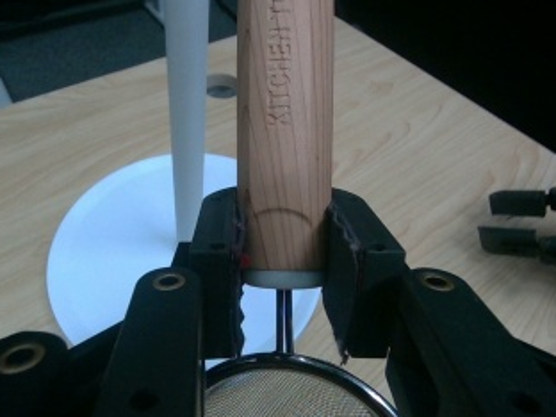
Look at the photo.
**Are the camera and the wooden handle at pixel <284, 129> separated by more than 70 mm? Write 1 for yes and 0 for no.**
1

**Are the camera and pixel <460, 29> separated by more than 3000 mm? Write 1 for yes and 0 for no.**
0

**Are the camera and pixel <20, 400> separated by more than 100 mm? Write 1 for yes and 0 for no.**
0

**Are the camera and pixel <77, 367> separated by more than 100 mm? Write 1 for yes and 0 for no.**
0

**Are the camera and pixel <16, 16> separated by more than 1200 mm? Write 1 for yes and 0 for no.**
1

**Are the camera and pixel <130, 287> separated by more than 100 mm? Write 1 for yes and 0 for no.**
1

